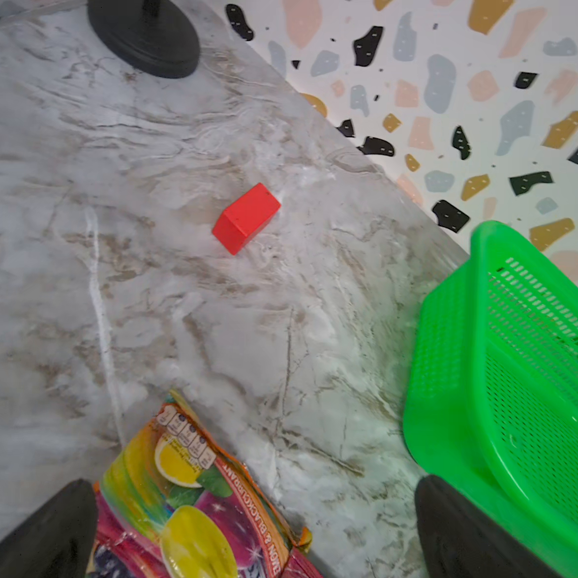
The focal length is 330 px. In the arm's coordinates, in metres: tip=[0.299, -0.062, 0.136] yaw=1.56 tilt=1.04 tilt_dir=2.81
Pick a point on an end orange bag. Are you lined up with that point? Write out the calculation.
End orange bag: at (187, 536)
Spot straight below the gripper: (165, 496)
Gap right in the picture ≈ 0.013 m
Gap up in the picture ≈ -0.017 m
Picture right, in the arm's axes = (cos(yaw), sin(yaw)) = (cos(1.56), sin(1.56)) = (0.011, 1.000)
Picture up, in the arm's axes = (-sin(yaw), cos(yaw)) = (-1.000, 0.011)
Move = gap right · picture right + gap up · picture up = 0.013 · (0.011, 1.000) + (-0.017) · (-1.000, 0.011) = (0.017, 0.013) m
New position = tip + move = (0.299, -0.062) + (0.017, 0.013) = (0.316, -0.049) m
Length of the move = √(0.017² + 0.013²) = 0.021 m
Lined up (within 0.02 m)? 0.021 ≥ 0.02, so no
